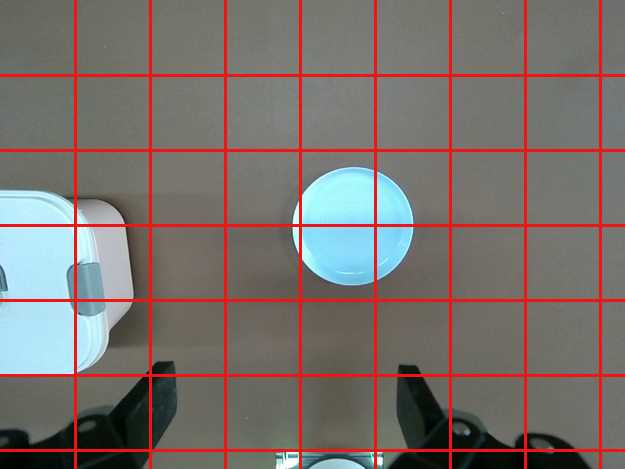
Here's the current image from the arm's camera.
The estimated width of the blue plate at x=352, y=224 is 18 cm.
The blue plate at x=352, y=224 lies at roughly 59 cm from the camera.
